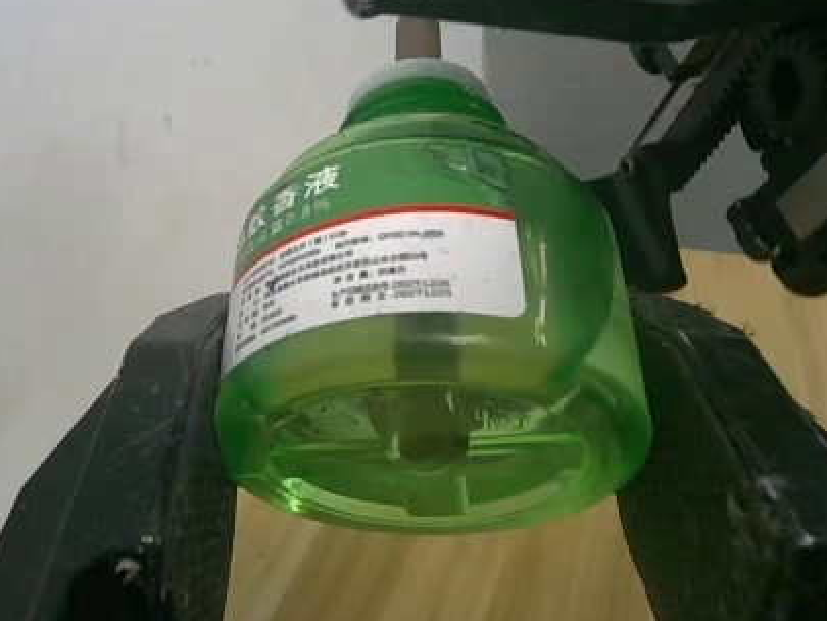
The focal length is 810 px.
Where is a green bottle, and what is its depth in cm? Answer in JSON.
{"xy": [423, 356], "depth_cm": 6.4}
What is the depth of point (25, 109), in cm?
24.8
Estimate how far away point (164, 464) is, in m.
0.065
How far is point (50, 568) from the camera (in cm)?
5.9
